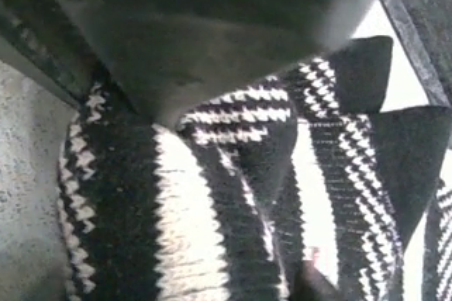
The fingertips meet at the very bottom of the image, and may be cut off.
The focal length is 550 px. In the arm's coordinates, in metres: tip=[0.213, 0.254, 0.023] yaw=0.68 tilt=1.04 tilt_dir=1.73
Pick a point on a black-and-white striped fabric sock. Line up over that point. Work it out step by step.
Black-and-white striped fabric sock: pixel (190, 225)
Spot straight below the gripper: (184, 293)
Error right in the picture ≈ -0.014 m
Error up in the picture ≈ 0.007 m
Picture right, in the arm's axes = (cos(yaw), sin(yaw)) = (cos(0.68), sin(0.68)) = (0.778, 0.629)
Picture up, in the arm's axes = (-sin(yaw), cos(yaw)) = (-0.629, 0.778)
Move = error right × picture right + error up × picture up = -0.014 × (0.778, 0.629) + 0.007 × (-0.629, 0.778) = (-0.015, -0.003) m
Target = tip + move = (0.213, 0.254) + (-0.015, -0.003) = (0.198, 0.251) m
Length of the move = √((-0.015)² + (-0.003)²) = 0.015 m
Lined up already (within 0.02 m)? 0.015 < 0.02, so yes
